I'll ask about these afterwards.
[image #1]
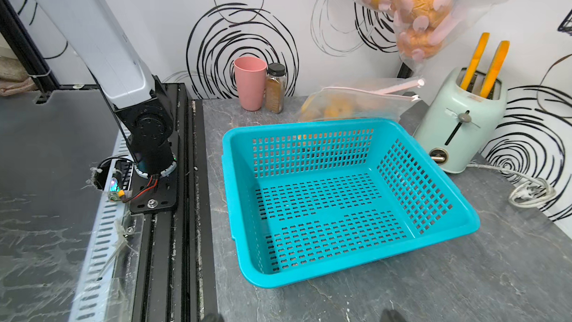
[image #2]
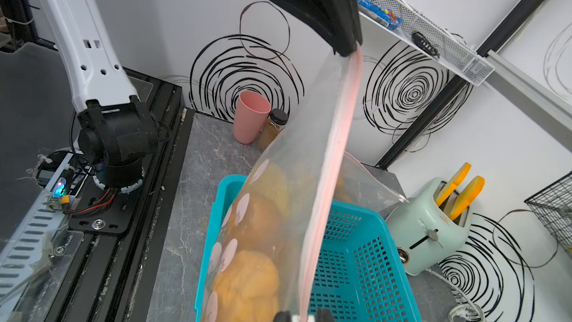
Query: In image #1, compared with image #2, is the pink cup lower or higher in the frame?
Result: Higher
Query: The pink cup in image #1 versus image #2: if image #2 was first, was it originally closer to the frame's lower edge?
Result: Yes
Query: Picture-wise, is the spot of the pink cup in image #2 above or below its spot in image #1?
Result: Below
